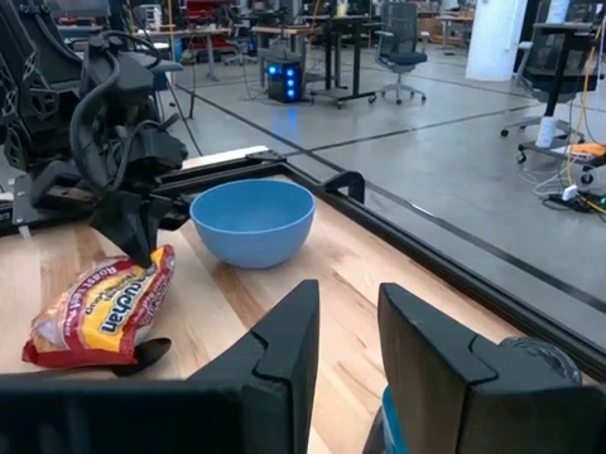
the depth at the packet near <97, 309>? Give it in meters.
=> The packet near <97, 309> sits about 0.37 metres away.
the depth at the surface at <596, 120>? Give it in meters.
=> The surface at <596, 120> sits about 3.49 metres away.
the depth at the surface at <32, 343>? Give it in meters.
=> The surface at <32, 343> sits about 0.36 metres away.
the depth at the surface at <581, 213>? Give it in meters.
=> The surface at <581, 213> sits about 2.53 metres away.
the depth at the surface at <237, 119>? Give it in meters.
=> The surface at <237, 119> sits about 4.60 metres away.
